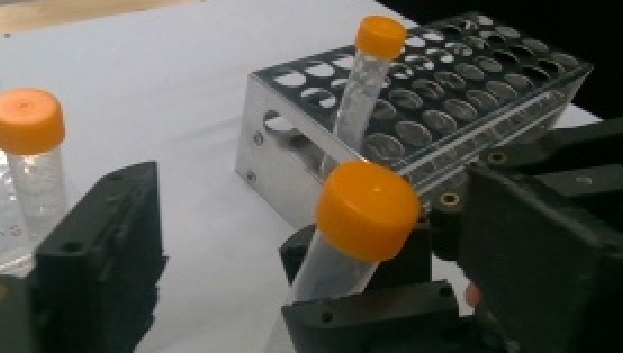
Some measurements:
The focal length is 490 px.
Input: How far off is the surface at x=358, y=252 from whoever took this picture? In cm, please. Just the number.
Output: 10.7
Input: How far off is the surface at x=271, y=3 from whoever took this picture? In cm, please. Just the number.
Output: 53.7
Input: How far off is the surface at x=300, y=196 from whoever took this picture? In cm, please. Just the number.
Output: 27.9
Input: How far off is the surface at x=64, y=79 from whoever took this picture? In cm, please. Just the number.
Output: 35.2
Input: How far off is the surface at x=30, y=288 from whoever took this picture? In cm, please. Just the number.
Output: 6.8
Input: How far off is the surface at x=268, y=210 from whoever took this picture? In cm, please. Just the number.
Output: 29.8
